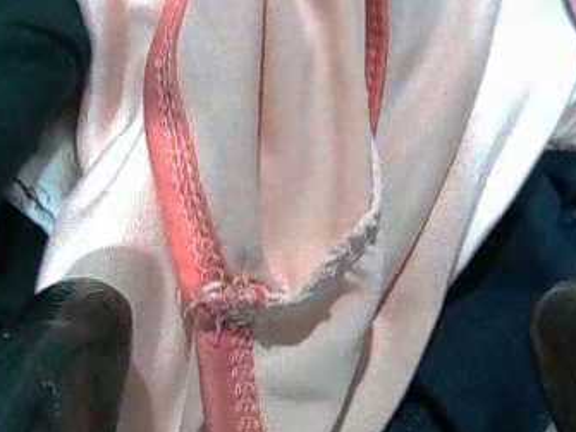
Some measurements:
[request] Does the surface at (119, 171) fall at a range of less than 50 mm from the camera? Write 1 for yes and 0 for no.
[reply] 0
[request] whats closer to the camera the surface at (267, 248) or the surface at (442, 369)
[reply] surface at (267, 248)
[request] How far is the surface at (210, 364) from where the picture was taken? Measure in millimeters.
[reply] 110
